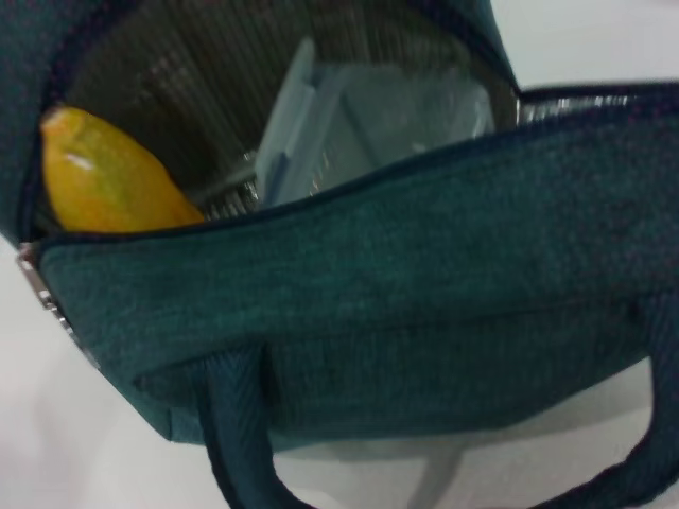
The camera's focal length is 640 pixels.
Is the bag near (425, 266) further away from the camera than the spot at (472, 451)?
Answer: nope
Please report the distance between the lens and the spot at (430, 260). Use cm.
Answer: around 16.6 centimeters
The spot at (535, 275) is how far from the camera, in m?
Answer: around 0.163 meters
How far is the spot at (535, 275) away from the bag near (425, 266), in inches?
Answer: around 1.1 inches
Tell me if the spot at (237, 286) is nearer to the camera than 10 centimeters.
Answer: nope
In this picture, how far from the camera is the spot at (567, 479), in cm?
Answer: around 27.3 centimeters
